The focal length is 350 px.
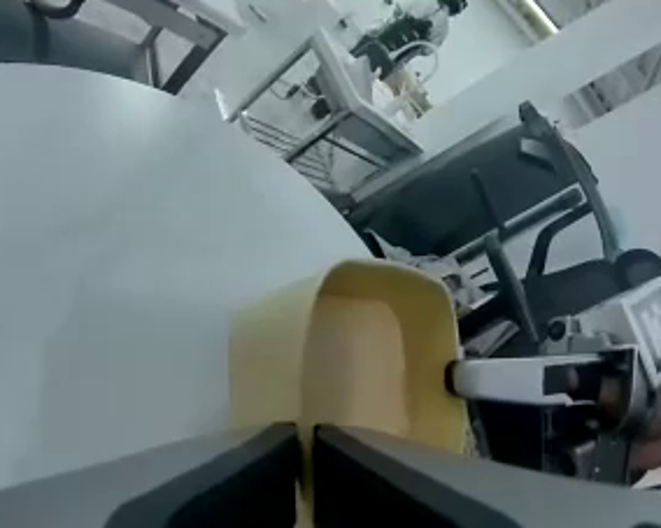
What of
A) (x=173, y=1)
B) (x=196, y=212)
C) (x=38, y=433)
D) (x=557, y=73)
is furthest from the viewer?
(x=557, y=73)

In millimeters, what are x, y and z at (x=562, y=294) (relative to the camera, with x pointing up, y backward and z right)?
(-92, -995, 718)

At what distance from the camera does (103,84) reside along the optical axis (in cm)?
15.3

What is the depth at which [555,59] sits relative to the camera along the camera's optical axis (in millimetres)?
1431

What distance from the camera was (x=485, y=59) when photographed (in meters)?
4.277

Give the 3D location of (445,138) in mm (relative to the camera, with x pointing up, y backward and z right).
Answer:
(638, -1709, 591)

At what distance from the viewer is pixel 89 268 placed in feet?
0.420

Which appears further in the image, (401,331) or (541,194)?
(541,194)

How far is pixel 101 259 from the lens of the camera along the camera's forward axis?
0.133 m

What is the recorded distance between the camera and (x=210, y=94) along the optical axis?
1.863 meters

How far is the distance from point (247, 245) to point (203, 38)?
0.794 metres

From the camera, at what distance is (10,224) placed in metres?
0.103

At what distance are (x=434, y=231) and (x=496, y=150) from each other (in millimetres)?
384

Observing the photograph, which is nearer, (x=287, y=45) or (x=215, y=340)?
(x=215, y=340)

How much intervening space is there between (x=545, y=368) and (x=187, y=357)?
20.6 centimetres

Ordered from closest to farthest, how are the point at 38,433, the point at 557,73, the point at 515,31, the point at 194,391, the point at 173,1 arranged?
the point at 38,433
the point at 194,391
the point at 173,1
the point at 557,73
the point at 515,31

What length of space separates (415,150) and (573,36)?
0.989 meters

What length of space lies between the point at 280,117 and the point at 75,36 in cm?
156.9

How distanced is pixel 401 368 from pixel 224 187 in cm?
15.9

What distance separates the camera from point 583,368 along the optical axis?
19.8 cm

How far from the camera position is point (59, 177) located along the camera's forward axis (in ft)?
0.408

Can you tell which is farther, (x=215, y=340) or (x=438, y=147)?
(x=438, y=147)

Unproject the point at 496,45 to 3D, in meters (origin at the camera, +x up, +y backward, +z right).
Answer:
(2.970, -4.167, 2.307)
